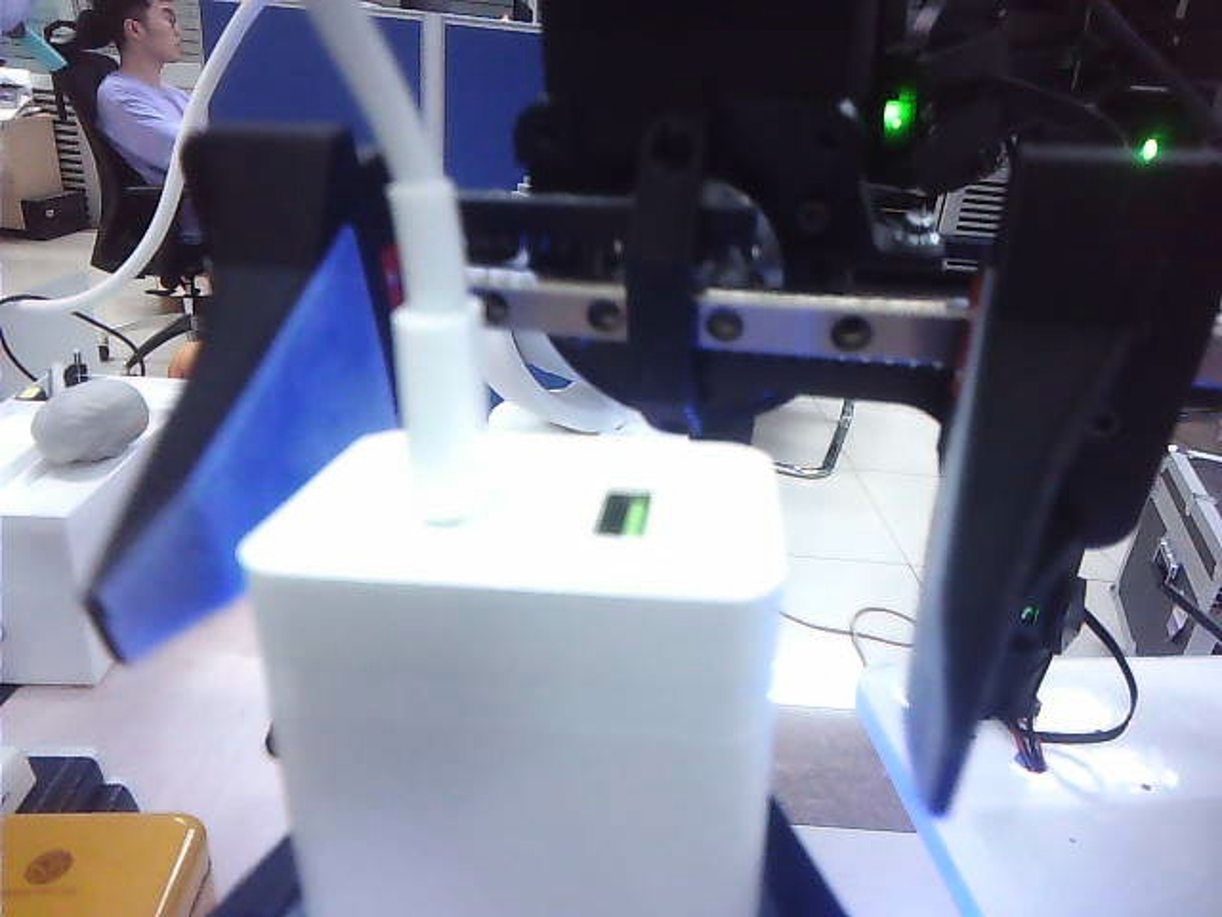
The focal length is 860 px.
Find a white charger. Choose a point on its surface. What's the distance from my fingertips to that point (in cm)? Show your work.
Where the fingertips would meet: at (542, 808), depth ≈ 9.5 cm
White charger: at (518, 669), depth ≈ 6.6 cm
Forward = object depth - fingertip depth = 6.6 - 9.5 = -2.9 cm
Right of the fingertips ≈ 0.1 cm
Down from the fingertips ≈ -2.2 cm
Distance = sqrt(forward^2 + right^2 + down^2) = sqrt((-2.9)^2 + 0.1^2 + (-2.2)^2) = 3.6 cm
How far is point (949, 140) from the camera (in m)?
0.23
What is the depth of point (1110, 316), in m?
0.10
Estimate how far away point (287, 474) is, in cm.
10.8
